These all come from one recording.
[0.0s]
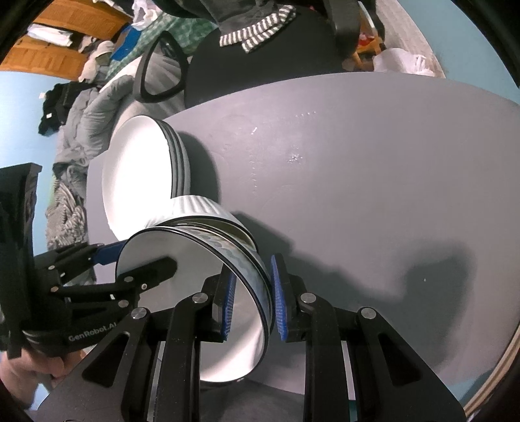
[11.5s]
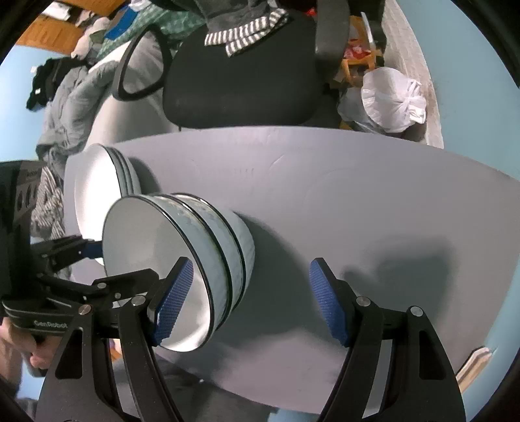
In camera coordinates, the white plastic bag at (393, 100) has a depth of 36.3 cm.
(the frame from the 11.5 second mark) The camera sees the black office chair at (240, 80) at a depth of 39.2 cm.
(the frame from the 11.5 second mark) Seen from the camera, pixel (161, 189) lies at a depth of 21.7 cm.
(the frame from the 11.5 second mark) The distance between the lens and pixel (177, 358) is 23.8 cm.
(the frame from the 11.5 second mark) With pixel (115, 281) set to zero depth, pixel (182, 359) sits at 12.9 cm.
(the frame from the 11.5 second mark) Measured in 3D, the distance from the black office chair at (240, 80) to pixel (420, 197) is 42.6 cm.
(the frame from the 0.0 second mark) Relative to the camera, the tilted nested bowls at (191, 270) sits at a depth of 14.4 cm.
